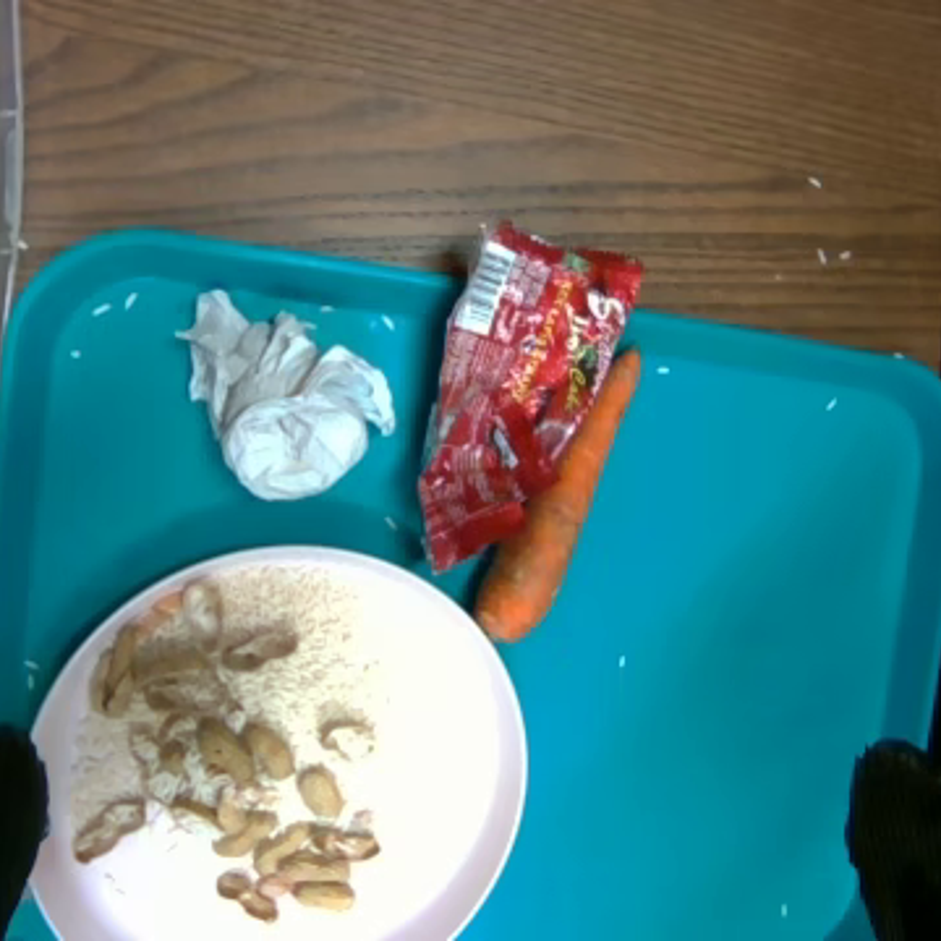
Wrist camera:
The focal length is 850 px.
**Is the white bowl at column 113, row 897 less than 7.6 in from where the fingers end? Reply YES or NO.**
NO

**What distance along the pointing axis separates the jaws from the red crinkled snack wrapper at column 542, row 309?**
24.1 cm

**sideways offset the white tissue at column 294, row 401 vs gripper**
left 5.4 cm

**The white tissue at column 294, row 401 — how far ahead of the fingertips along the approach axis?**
20.7 cm

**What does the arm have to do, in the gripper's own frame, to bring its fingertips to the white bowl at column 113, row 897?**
left 12.4 cm, then down 20.9 cm, then forward 14.1 cm

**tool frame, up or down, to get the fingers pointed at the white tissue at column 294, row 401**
down

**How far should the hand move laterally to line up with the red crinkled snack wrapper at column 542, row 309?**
right 3.5 cm

